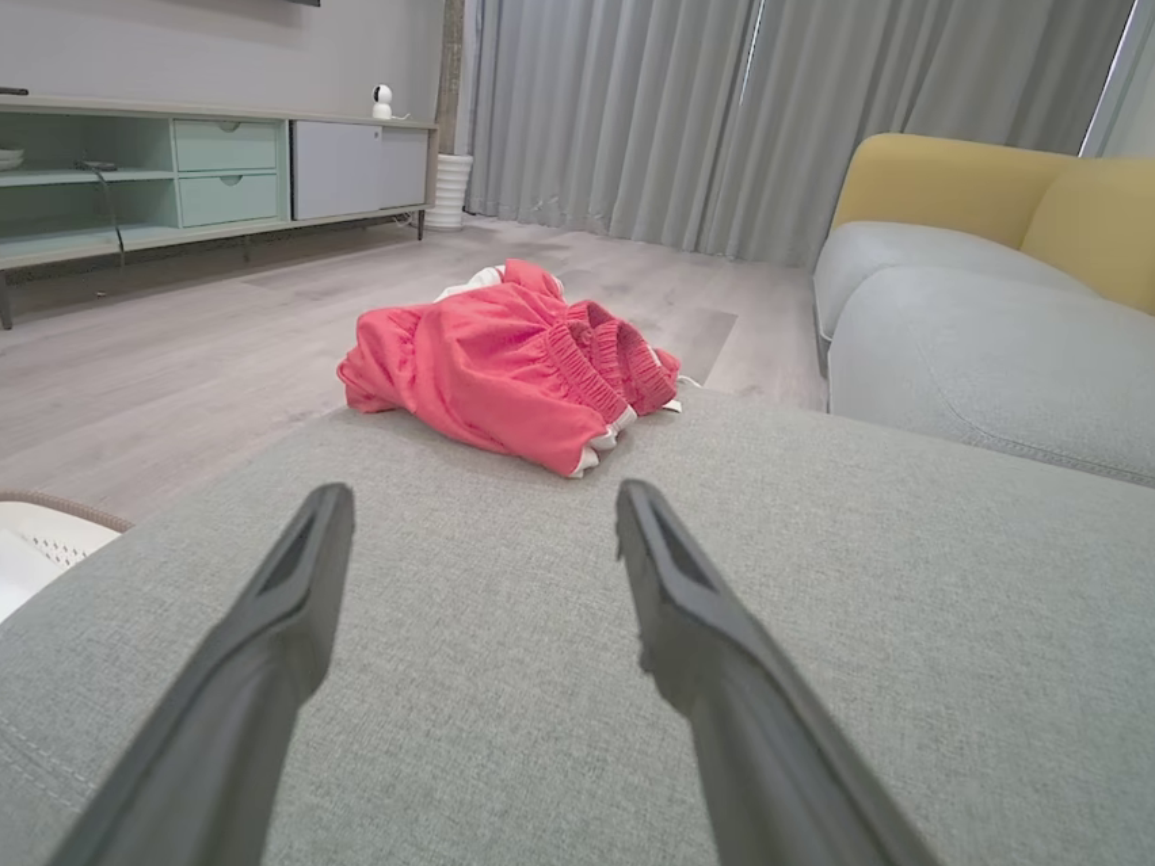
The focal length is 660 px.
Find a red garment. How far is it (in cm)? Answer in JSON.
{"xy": [514, 367], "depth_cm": 40.2}
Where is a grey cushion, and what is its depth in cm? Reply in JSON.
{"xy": [1056, 628], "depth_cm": 26.7}
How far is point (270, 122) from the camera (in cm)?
207.6
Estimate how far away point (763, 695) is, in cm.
6.7
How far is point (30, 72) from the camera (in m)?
1.74
